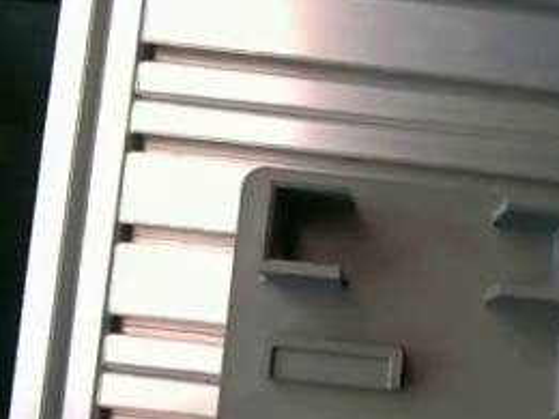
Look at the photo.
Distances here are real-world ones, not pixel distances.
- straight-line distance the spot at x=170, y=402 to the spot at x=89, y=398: 4 cm
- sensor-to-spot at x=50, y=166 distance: 39 cm
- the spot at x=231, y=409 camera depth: 36 cm
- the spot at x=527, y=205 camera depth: 32 cm
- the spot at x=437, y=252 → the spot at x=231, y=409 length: 11 cm
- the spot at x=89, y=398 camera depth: 37 cm
